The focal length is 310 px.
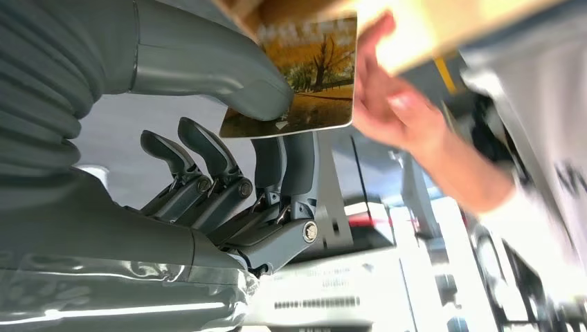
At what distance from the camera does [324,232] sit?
1000mm
